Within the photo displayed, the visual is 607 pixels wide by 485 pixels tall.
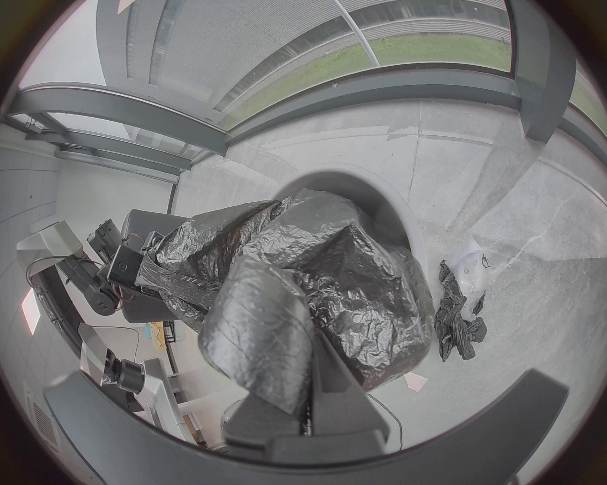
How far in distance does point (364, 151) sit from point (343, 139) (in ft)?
0.27

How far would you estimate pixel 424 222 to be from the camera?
0.28 meters

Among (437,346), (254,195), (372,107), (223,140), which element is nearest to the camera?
(437,346)

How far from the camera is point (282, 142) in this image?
587 mm

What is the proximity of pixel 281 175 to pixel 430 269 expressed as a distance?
54.0 centimetres

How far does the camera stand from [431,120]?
25.7cm

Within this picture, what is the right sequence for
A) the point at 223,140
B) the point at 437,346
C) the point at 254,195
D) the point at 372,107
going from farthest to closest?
the point at 223,140
the point at 254,195
the point at 372,107
the point at 437,346

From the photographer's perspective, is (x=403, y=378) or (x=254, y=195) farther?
(x=254, y=195)

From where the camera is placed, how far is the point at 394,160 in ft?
1.06

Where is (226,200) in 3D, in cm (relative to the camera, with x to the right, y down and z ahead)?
(-44.4, -25.4, 87.5)

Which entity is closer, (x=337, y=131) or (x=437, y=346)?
(x=437, y=346)

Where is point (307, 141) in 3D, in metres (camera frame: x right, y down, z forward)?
(0.015, -0.346, 0.500)

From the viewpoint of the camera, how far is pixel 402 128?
30.5 centimetres

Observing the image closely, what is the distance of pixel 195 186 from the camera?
1477mm

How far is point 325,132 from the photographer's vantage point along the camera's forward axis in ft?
1.49

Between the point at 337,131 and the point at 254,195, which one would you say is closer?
the point at 337,131

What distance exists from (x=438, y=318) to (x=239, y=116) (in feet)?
3.70

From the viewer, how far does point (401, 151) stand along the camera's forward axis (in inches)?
12.27

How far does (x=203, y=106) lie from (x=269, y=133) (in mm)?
460

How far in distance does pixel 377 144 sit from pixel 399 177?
110mm

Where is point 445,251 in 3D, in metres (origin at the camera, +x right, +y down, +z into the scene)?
(0.274, 0.014, 0.251)

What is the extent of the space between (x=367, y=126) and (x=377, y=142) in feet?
0.22

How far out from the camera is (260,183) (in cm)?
65.5
